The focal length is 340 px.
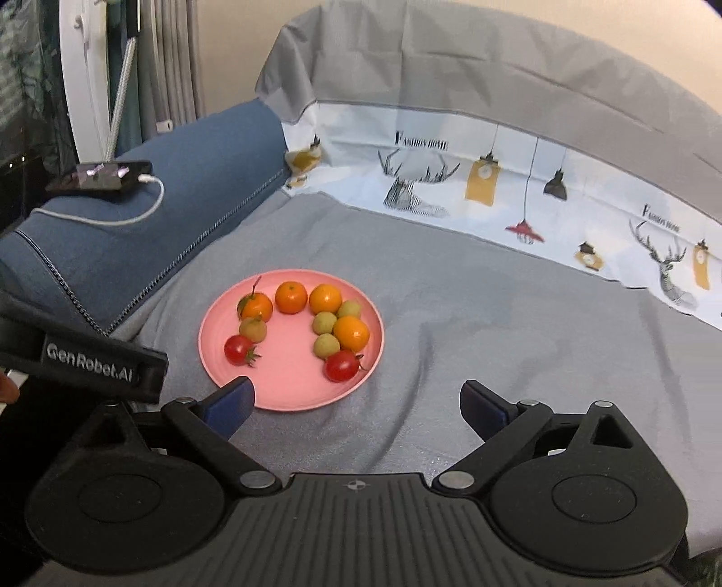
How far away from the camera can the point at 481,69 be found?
1.702 ft

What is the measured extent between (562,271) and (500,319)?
200 mm

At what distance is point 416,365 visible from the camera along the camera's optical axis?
0.356m

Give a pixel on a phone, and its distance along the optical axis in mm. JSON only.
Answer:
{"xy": [101, 175], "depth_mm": 311}

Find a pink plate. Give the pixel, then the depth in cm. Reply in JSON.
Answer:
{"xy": [288, 388], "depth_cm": 32.2}

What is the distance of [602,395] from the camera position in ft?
1.062

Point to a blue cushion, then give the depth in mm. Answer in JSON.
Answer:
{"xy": [181, 180], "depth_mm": 393}

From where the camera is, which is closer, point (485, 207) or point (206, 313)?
point (206, 313)

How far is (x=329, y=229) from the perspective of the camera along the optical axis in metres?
0.539

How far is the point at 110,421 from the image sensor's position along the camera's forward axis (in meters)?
0.070

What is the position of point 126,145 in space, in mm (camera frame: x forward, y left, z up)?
(685, 632, 431)

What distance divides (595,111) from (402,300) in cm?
60.3

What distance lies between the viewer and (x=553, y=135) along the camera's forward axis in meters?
0.554

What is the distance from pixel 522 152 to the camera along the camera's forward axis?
23.16 inches

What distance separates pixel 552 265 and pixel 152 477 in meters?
0.601

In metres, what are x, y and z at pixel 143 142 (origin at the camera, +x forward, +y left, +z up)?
(0.729, 0.604, 0.453)

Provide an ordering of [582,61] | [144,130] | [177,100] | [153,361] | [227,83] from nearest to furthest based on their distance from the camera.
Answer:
[153,361] → [582,61] → [144,130] → [177,100] → [227,83]

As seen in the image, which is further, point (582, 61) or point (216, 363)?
point (582, 61)

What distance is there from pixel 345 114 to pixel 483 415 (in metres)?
0.692

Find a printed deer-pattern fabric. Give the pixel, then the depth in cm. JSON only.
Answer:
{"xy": [496, 180], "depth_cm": 63.4}

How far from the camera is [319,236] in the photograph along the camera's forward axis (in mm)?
524
